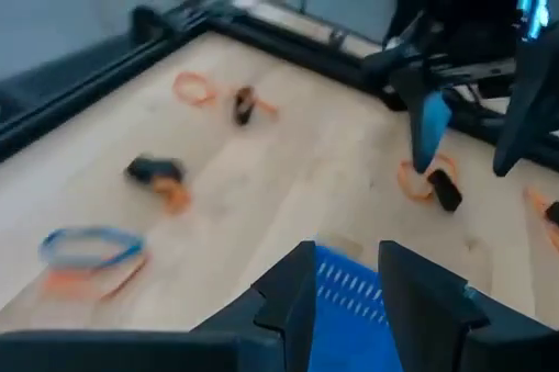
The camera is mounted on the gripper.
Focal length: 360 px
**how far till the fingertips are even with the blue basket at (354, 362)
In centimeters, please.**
13 cm

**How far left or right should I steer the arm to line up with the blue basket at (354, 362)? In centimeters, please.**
right: 2 cm

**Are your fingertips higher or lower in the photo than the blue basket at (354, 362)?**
higher

